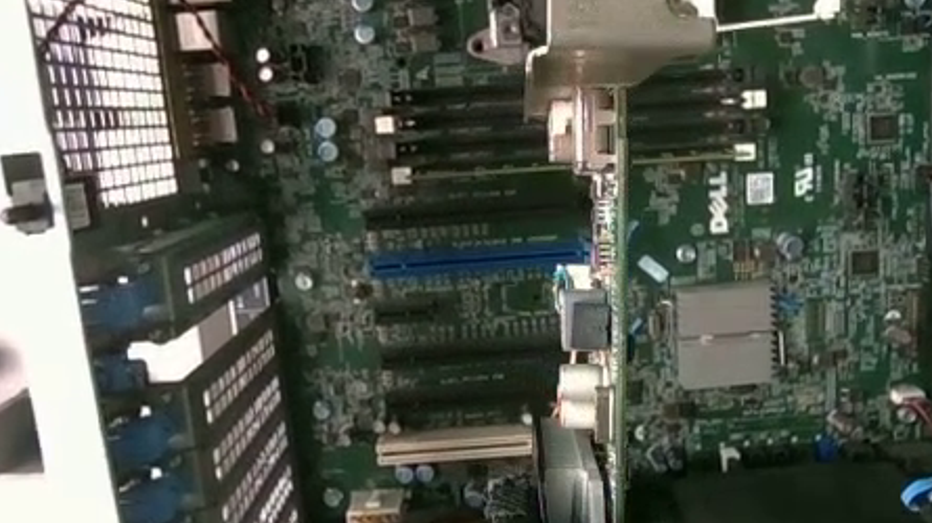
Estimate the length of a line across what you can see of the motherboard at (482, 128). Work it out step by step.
Real size ≈ 30.3 cm
Edges: (204, 148), (929, 96)
Size in pixels = √((929 - 204)² + (148 - 96)²) = 727 px
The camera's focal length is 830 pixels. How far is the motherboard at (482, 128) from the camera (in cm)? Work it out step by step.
Distance from the camera = focal length · real size / size in pixels = 830 · 30.3 / 727 = 34.6 cm
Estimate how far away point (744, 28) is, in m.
0.340
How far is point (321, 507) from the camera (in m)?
0.377
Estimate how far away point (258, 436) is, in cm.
32.0
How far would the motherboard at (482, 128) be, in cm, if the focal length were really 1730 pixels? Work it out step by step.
Distance from the camera = focal length · real size / size in pixels = 1730 · 30.3 / 727 = 72.1 cm
